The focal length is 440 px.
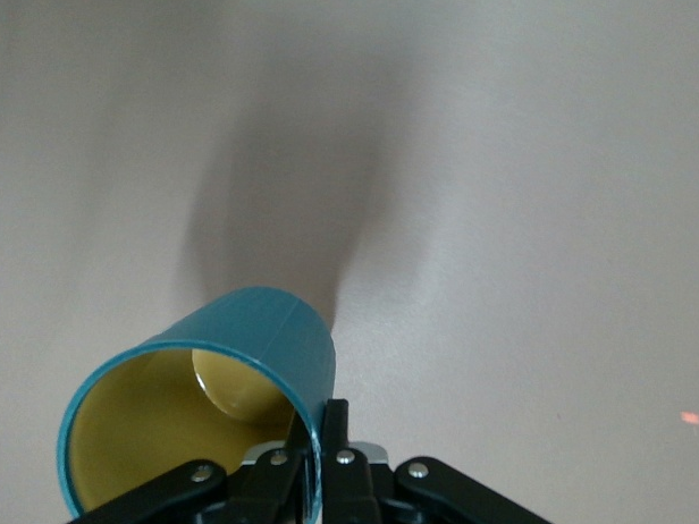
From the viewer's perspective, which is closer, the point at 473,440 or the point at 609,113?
the point at 609,113

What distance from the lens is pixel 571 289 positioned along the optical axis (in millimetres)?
253

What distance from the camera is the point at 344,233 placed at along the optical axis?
0.25m

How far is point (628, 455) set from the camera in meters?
0.27

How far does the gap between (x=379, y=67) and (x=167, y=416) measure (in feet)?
0.66

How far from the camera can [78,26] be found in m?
0.23

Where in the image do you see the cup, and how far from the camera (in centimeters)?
[253, 336], 14.2 centimeters

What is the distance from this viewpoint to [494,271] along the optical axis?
0.25 m

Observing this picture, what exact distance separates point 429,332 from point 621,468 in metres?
0.15

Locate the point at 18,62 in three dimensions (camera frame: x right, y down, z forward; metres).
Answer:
(-0.178, -0.107, 0.235)

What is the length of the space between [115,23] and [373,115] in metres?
0.15

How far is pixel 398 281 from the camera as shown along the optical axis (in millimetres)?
253

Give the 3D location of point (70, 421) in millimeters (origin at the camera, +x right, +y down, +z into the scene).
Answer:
(-85, 49, 133)

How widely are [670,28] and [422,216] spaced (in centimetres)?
16.3

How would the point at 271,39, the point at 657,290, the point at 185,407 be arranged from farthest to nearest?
the point at 657,290 > the point at 271,39 > the point at 185,407

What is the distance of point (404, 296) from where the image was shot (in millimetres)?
255

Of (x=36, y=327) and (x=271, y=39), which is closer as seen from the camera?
(x=271, y=39)

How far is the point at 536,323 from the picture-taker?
257 millimetres
